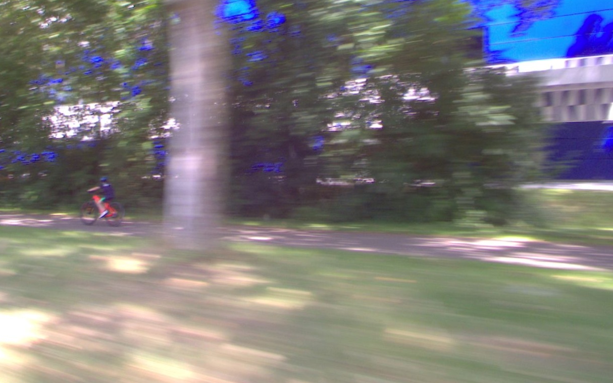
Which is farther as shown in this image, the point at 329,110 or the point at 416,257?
the point at 329,110

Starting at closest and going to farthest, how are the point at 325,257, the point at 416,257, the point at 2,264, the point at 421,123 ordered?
the point at 2,264 → the point at 325,257 → the point at 416,257 → the point at 421,123

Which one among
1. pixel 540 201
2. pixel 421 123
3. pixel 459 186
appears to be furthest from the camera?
pixel 540 201

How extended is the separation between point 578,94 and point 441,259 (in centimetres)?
2252

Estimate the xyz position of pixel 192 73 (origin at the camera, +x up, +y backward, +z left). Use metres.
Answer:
(1.44, -6.11, 1.45)

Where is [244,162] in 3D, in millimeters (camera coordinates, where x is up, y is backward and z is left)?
(966, -16891, 2151)

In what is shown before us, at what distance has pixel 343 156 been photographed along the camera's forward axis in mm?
17618

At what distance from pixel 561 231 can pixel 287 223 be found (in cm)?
786

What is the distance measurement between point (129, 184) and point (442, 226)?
12086mm

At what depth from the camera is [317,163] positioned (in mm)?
16854

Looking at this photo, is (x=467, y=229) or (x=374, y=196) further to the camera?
(x=374, y=196)

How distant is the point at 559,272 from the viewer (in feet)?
24.8

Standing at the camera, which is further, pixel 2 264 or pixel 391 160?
pixel 391 160

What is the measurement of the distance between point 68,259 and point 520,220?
1333cm

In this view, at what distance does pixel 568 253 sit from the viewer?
10.3 meters

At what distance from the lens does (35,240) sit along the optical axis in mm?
9526

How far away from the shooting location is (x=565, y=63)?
27.3 metres

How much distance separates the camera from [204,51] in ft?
20.1

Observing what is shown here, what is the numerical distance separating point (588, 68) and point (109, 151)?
22.0 m

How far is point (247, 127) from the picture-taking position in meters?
16.5

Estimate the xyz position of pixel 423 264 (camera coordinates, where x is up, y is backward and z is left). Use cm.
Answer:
(-111, -828, -185)

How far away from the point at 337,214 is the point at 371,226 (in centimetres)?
128

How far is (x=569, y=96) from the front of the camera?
27.2 metres
